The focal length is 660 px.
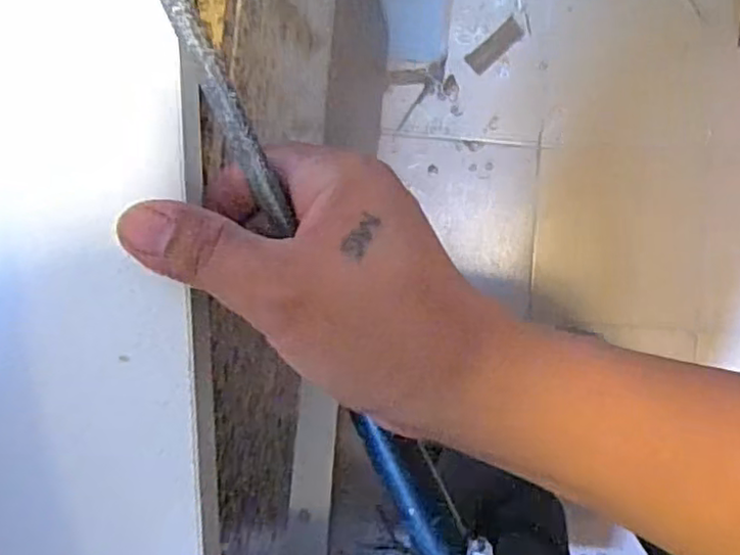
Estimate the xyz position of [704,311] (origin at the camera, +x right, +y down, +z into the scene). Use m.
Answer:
(0.615, 0.065, 1.147)

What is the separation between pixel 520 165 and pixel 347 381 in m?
0.982

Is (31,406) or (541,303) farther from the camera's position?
(541,303)

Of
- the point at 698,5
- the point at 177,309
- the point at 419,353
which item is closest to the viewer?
the point at 419,353

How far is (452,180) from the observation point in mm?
1132

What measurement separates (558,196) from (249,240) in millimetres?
1002

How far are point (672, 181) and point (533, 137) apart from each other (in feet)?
0.927

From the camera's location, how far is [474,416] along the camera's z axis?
8.47 inches

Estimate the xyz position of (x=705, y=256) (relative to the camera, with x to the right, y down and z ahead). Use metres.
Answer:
(0.623, -0.037, 1.149)

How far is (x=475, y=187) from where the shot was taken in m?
1.129

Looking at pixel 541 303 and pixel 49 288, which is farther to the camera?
pixel 541 303

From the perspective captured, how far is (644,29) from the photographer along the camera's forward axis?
43.44 inches

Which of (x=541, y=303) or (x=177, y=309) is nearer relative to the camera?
(x=177, y=309)

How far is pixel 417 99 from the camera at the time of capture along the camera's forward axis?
1.129 metres

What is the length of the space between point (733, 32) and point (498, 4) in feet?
1.445

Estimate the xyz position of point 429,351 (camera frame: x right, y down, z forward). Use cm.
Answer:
(2.0, 2.2, 20.9)

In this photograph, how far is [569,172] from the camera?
1.142 meters

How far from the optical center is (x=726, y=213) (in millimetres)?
1142

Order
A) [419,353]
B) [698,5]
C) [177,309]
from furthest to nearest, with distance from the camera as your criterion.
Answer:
[698,5] > [177,309] > [419,353]

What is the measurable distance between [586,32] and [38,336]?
3.574ft

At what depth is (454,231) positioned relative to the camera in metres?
1.139

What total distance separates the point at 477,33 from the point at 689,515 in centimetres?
105.5

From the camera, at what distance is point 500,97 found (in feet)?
3.684
